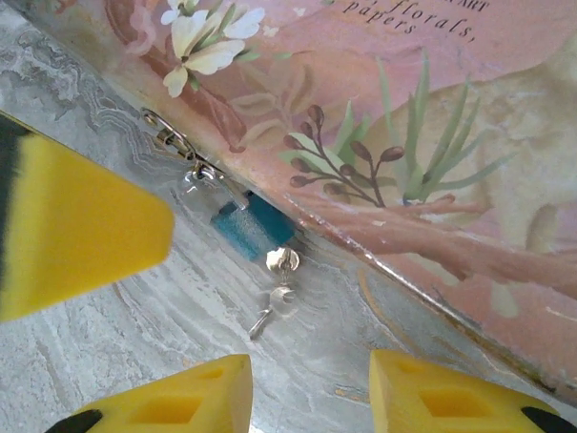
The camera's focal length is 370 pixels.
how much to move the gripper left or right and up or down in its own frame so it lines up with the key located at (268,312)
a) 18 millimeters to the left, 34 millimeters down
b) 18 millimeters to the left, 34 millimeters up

a

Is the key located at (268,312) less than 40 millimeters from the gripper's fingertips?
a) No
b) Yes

a

